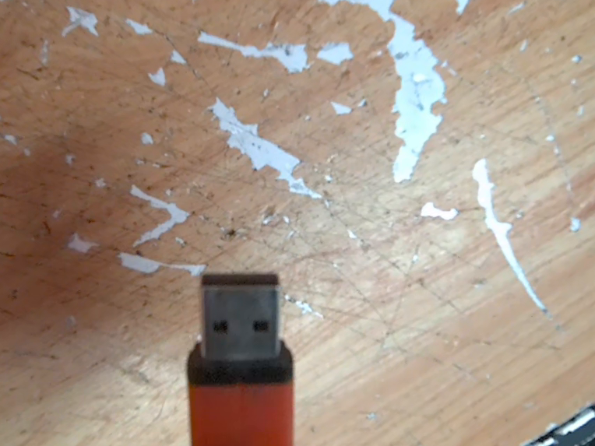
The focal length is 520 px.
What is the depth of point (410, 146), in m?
0.146
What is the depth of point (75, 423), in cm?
14.7
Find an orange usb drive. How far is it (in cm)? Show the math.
Location: (242, 357)
Edges: (190, 422), (292, 419)
Size in pixels = sqrt((292 - 190)^2 + (422 - 419)^2) = 102 px
True size: about 1.6 cm
Depth = focal length * true size / size in pixels = 520 * 1.6 / 102 = 8.2 cm
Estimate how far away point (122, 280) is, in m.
0.141
